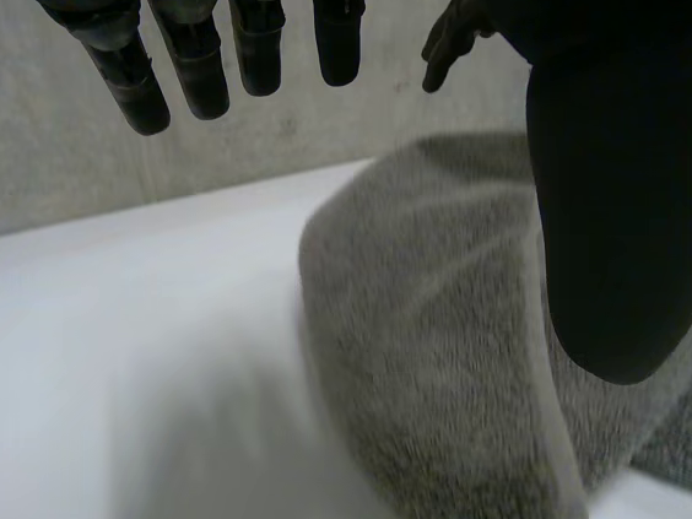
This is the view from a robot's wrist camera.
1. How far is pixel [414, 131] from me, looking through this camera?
Looks like 83.0 cm.
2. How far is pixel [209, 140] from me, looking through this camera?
Looks like 68.0 cm.
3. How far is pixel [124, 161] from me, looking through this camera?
Looks like 63.8 cm.
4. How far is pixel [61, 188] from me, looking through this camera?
Looks like 61.4 cm.
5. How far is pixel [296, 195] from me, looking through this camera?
Looks like 64.4 cm.
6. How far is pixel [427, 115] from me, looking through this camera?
Looks like 83.3 cm.
